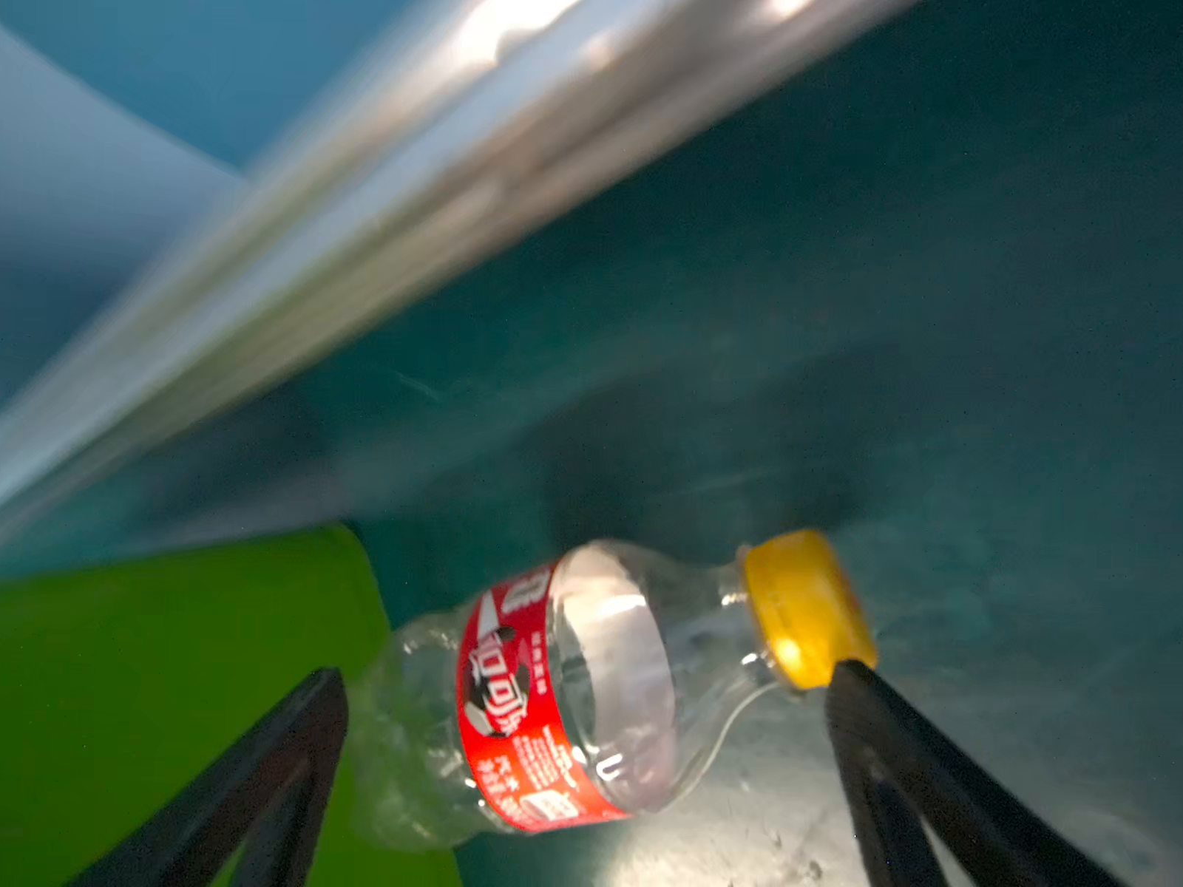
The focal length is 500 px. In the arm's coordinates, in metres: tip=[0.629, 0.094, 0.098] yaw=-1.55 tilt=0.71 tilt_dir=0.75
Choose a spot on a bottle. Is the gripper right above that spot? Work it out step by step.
Bottle: pixel (545, 709)
Where the gripper would land: (682, 583)
Gap right in the image ~ -0.017 m
Gap up in the image ~ -0.018 m
Image right, in the arm's axes = (cos(yaw), sin(yaw)) = (cos(-1.55), sin(-1.55)) = (0.021, -1.000)
Image up, in the arm's axes = (-sin(yaw), cos(yaw)) = (1.000, 0.021)
Move = gap right * image right + gap up * image up = -0.017 * (0.021, -1.000) + (-0.018) * (1.000, 0.021) = (-0.018, 0.017) m
Target = tip + move = (0.629, 0.094) + (-0.018, 0.017) = (0.611, 0.111) m
Length of the move = sqrt((-0.018)**2 + 0.017**2) = 0.025 m
Lined up (within 0.02 m)? 0.025 >= 0.02, so no
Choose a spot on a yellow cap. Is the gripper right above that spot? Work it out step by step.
Yellow cap: pixel (806, 623)
Where the gripper would land: (682, 583)
Gap right in the image ~ 0.040 m
Gap up in the image ~ 0.009 m, after correcting for the viewing angle (in raw pixels, the point is below the landing spot)
Image right, in the arm's axes = (cos(yaw), sin(yaw)) = (cos(-1.55), sin(-1.55)) = (0.021, -1.000)
Image up, in the arm's axes = (-sin(yaw), cos(yaw)) = (1.000, 0.021)
Move = gap right * image right + gap up * image up = 0.040 * (0.021, -1.000) + 0.009 * (1.000, 0.021) = (0.010, -0.040) m
Target = tip + move = (0.629, 0.094) + (0.010, -0.040) = (0.639, 0.054) m
Length of the move = sqrt(0.010**2 + (-0.040)**2) = 0.041 m
Lined up (within 0.02 m)? 0.041 >= 0.02, so no
